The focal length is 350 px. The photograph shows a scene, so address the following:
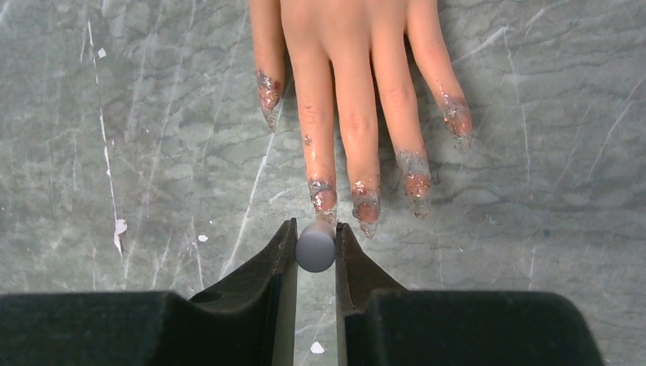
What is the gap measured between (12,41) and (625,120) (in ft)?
1.290

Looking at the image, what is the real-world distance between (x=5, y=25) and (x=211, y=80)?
19.3 cm

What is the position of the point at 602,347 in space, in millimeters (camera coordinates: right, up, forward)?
(134, -79, 164)

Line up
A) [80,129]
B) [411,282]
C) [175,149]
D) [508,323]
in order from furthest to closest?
[80,129] > [175,149] > [411,282] > [508,323]

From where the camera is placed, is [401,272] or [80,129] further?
[80,129]

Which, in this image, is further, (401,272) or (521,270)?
(401,272)

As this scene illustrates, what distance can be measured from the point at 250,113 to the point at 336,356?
0.532ft

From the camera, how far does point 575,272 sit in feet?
0.528

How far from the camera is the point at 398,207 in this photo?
7.35 inches

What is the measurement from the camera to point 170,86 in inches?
8.87

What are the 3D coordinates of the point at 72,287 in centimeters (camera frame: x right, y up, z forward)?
(-22.8, -9.5, 32.3)

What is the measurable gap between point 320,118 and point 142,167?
0.507 feet

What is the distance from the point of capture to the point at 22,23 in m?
0.264

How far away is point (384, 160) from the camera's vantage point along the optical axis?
18.3 cm

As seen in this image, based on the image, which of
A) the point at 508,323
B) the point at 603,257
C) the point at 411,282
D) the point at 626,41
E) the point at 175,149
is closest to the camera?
the point at 508,323

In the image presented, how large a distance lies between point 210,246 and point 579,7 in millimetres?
239

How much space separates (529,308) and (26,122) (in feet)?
1.221

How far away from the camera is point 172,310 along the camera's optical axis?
1.57 inches

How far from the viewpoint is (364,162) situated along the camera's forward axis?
16.7 centimetres

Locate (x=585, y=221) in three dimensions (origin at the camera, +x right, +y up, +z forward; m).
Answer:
(0.118, -0.017, 0.155)

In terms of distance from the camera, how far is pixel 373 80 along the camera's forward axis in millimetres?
161

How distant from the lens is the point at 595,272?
0.518ft
